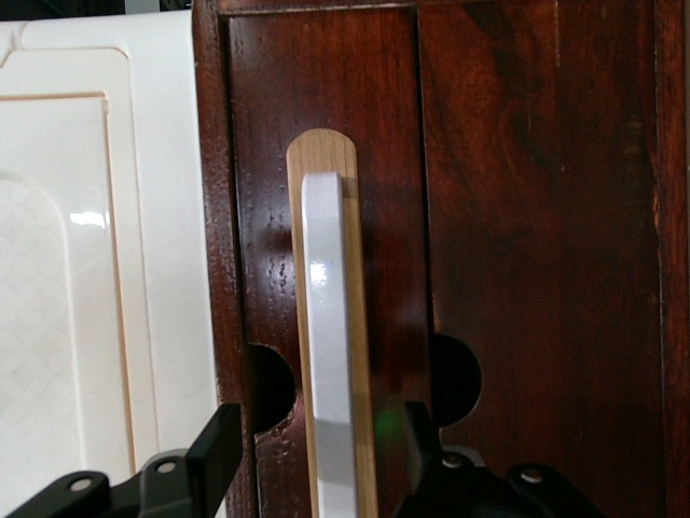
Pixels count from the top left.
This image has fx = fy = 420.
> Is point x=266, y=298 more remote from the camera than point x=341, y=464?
Yes
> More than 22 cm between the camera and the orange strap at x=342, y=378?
There isn't an orange strap in this view.
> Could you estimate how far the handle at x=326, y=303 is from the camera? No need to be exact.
15 cm from the camera.
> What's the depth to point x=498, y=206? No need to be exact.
The depth is 17 cm.
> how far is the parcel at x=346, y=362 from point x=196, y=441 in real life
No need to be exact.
I can't tell, because I don't see any parcel.
